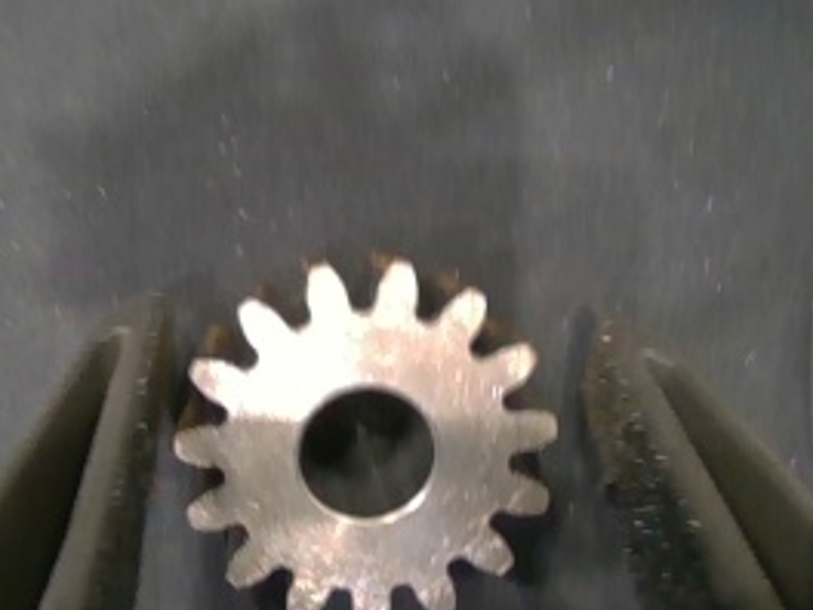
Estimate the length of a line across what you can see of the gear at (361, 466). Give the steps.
Physical size ≈ 4.0 cm
Endpoints: (346, 589), (388, 265)
Apparent size = √((388 - 346)² + (589 - 265)²) = 327 px
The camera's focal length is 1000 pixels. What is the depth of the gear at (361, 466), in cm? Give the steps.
Depth = focal length × physical size / apparent size = 1000 × 4.0 / 327 = 12.2 cm
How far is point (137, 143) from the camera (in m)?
0.128
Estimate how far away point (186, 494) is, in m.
0.137
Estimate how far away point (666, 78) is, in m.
0.129
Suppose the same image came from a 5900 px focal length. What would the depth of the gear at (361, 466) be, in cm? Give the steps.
Depth = focal length × physical size / apparent size = 5900 × 4.0 / 327 = 72.2 cm
